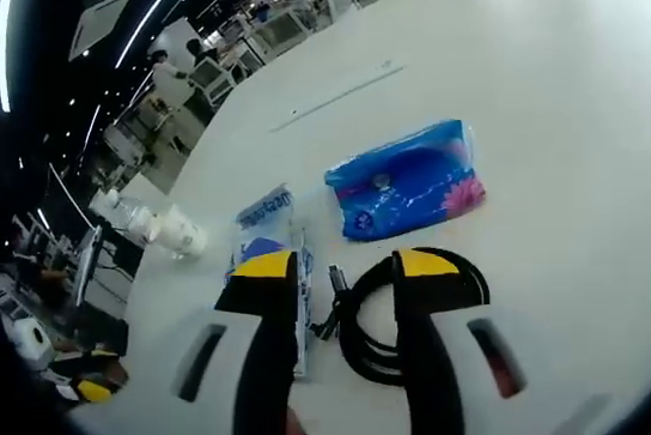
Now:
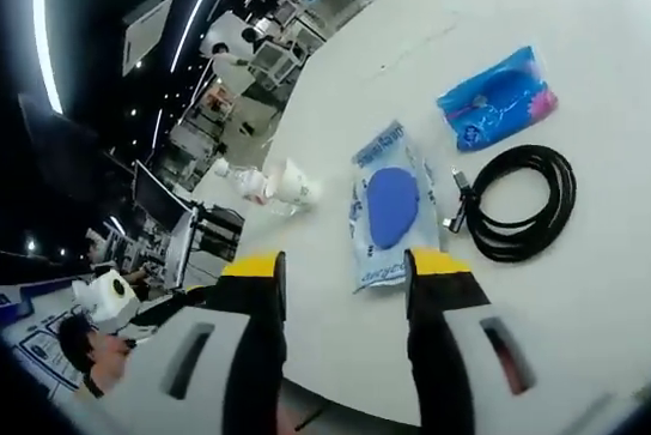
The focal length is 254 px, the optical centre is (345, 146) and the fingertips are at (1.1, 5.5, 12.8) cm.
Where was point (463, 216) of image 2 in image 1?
[335, 322]
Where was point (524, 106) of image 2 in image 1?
[439, 196]
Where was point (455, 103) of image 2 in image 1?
[347, 181]
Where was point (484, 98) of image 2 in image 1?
[387, 179]
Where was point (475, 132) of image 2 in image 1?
[369, 220]
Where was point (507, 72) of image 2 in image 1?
[422, 151]
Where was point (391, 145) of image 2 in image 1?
[275, 213]
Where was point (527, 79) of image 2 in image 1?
[448, 162]
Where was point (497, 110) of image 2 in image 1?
[401, 197]
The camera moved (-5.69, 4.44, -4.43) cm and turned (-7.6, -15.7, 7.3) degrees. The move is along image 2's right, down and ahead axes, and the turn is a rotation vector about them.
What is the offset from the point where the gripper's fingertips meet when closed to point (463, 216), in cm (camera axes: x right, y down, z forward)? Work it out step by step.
Same point in image 1: (335, 322)
Lens distortion: too large to triangulate
Depth ≈ 21.3 cm
Right of the camera ≈ 11.0 cm
Down from the camera ≈ 6.6 cm
From the fingertips = (right, down, depth) - fingertips = (11.0, 6.6, 21.3) - (1.1, 5.5, 12.8) = (9.9, 1.1, 8.5) cm
Is that point where the fingertips would close? no
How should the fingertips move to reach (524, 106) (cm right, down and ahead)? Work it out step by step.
Same point in image 1: (439, 196)
Lens distortion: too large to triangulate
Depth ≈ 21.1 cm
Right of the camera ≈ 18.4 cm
Down from the camera ≈ -4.1 cm
From the fingertips = (right, down, depth) - fingertips = (18.4, -4.1, 21.1) - (1.1, 5.5, 12.8) = (17.3, -9.6, 8.3) cm
Is that point where the fingertips would close? no
